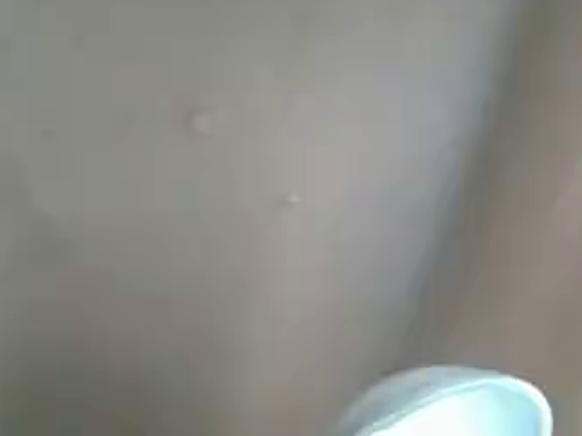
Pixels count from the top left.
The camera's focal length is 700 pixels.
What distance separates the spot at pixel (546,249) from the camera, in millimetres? 510 mm.
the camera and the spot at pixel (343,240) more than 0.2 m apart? Yes.
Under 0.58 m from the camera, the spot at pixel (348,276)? Yes.
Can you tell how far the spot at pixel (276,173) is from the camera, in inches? 15.9 in.
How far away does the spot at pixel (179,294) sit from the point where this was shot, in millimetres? 413 mm.
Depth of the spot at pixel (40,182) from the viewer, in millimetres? 358 mm.
